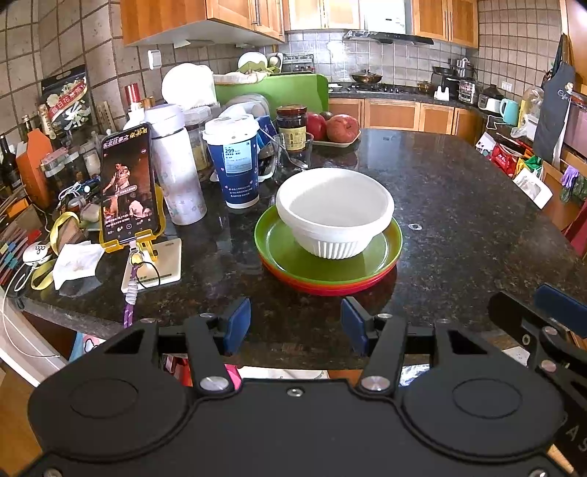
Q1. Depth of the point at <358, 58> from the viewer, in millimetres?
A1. Roughly 2595 mm.

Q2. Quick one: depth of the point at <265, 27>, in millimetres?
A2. I'd say 1328 mm.

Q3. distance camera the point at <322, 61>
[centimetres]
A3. About 267.1 cm from the camera.

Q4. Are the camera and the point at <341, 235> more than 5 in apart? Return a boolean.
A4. True

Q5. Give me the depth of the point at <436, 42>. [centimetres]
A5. 226.9 cm, roughly.

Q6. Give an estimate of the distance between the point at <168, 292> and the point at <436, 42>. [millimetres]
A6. They're about 3582 mm apart.

